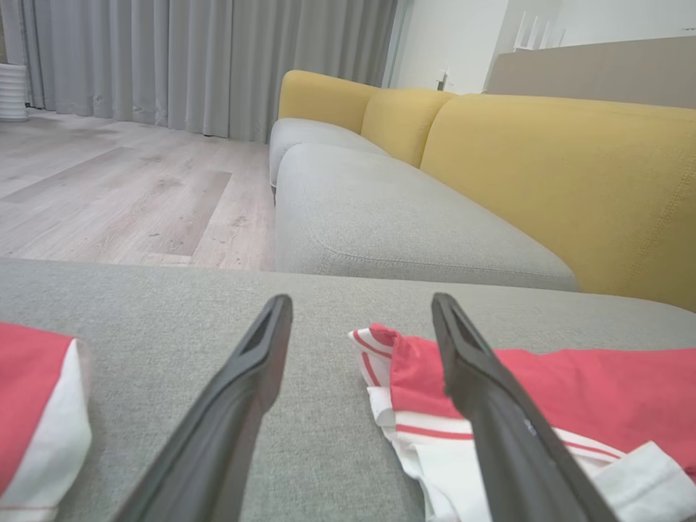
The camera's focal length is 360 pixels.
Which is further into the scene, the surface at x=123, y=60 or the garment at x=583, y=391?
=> surface at x=123, y=60
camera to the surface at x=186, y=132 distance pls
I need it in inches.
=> 124.2
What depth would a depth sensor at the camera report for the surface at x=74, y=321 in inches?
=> 9.4
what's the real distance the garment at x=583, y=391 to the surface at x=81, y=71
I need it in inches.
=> 153.1
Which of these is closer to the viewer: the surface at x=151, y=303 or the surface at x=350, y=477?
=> surface at x=350, y=477
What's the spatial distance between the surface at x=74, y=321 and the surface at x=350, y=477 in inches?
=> 8.3
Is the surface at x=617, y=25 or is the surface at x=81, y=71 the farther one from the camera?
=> surface at x=81, y=71
